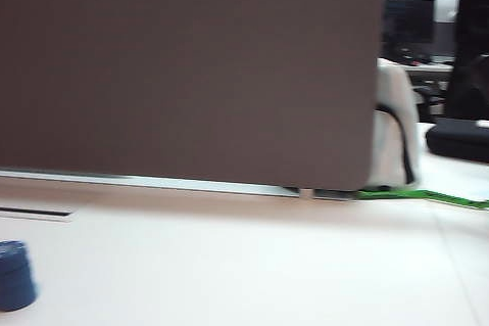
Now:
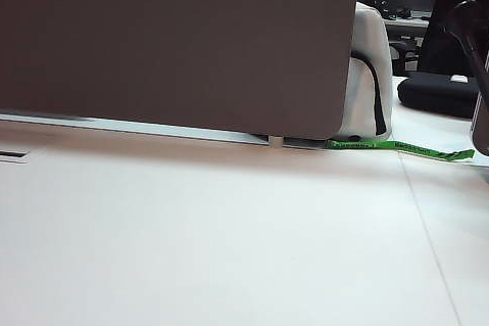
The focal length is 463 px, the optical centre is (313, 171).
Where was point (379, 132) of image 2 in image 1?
[408, 181]
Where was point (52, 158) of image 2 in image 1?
[95, 217]
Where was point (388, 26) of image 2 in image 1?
[411, 72]
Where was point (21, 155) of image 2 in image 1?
[67, 214]
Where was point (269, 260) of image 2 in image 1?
[304, 317]
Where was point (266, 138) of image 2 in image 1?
[297, 190]
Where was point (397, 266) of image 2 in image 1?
[434, 322]
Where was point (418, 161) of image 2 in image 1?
[449, 210]
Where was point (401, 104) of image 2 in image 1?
[429, 151]
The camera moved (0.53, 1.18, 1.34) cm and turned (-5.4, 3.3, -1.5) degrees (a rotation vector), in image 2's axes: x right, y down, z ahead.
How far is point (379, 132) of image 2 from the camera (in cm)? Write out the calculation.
Same point in image 1: (408, 181)
Lens distortion: small
With the camera's turn undone = (408, 181) rotated by (5.4, -3.3, 1.5) degrees = (381, 140)
Shift in y = 140 - 132 = 8 px, too small to triangulate
Estimated depth ≈ 78.3 cm
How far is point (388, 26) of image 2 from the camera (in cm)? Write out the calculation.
Same point in image 1: (411, 72)
Lens distortion: small
With the camera's turn undone = (411, 72) rotated by (5.4, -3.3, 1.5) degrees = (389, 29)
Shift in y = 29 - 26 = 3 px, too small to triangulate
Estimated depth ≈ 331.4 cm
